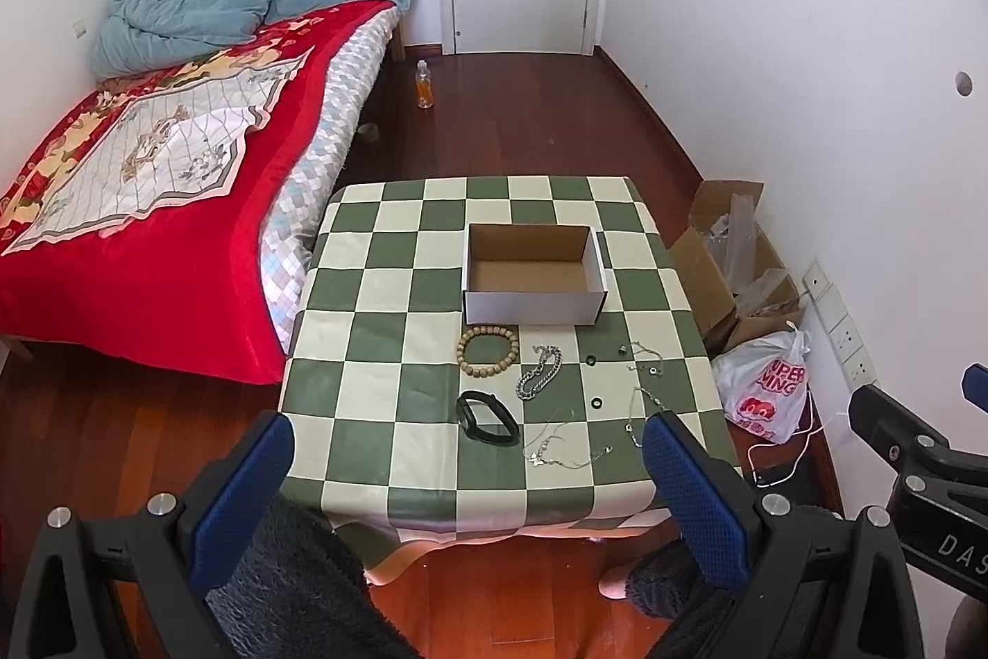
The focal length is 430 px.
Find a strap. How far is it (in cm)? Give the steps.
Pixel: (464, 414)
Opposite edges: (456, 413), (518, 423)
Span in the image = √((518 − 456)² + (423 − 413)²) = 63 px
Physical span ≈ 7.3 cm
Distance from the camera = focal length × physical span ÷ span in the image = 430 × 7.3 ÷ 63 = 49.8 cm
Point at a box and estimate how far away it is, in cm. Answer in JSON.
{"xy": [522, 273], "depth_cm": 61.9}
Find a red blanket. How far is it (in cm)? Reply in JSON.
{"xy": [168, 289], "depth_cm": 63.2}
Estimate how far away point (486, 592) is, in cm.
68.3
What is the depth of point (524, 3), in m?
2.071
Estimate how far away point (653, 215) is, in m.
1.360
